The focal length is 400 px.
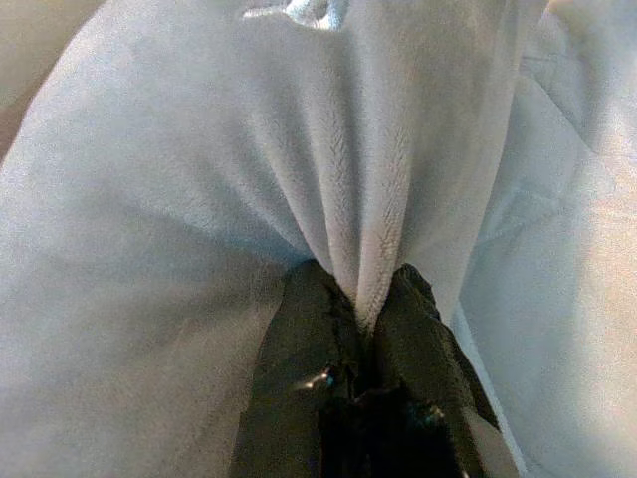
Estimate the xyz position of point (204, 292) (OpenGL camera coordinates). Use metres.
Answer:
(-0.026, -0.013, -0.091)

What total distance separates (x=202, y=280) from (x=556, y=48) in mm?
235

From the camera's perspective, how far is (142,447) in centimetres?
7.4

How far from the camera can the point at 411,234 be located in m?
0.085

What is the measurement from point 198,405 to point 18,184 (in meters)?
0.074

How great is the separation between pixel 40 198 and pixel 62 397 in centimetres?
4.8

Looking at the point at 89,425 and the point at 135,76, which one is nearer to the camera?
the point at 89,425

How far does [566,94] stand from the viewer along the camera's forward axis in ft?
0.683

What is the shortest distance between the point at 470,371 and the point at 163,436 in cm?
5.7

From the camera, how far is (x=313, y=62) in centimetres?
8.3

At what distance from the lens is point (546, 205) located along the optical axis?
0.181 m

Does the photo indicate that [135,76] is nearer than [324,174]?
No

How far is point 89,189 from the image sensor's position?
9.5cm

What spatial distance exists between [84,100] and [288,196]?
63mm

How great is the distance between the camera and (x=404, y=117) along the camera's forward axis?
0.249 feet

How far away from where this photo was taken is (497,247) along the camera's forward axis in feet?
0.611

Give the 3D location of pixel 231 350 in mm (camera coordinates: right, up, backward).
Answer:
(-19, -24, -86)

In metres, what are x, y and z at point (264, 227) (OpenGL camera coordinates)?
(-0.012, 0.002, -0.089)

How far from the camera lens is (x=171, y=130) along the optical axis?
93 millimetres
